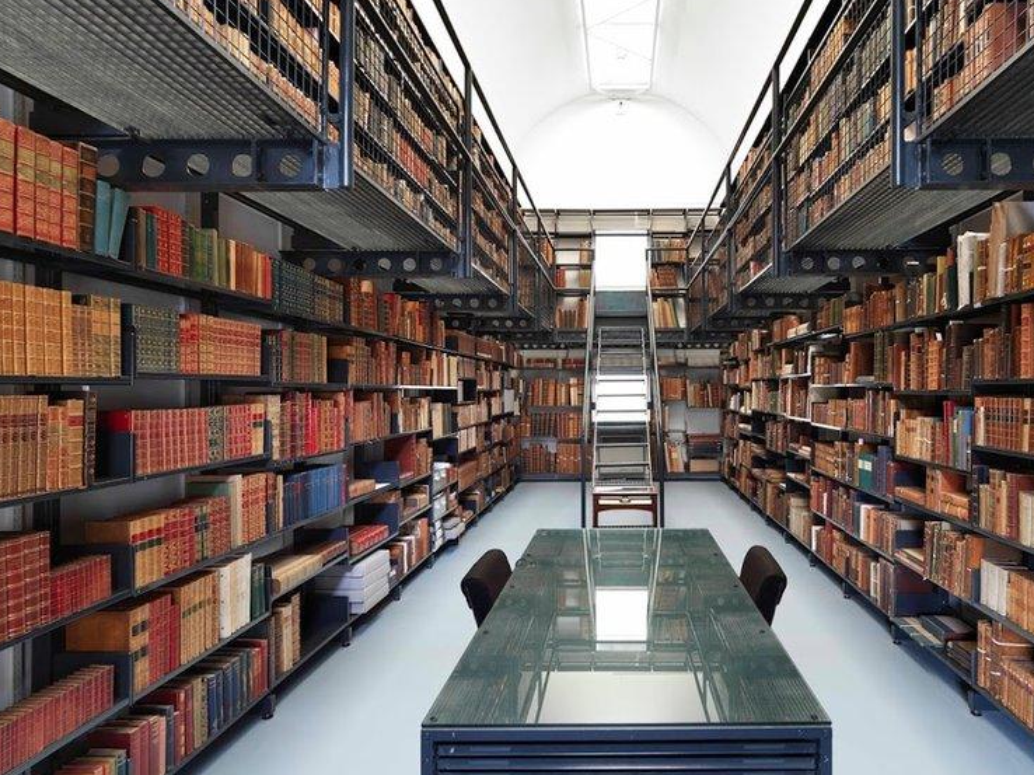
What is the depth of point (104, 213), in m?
2.303
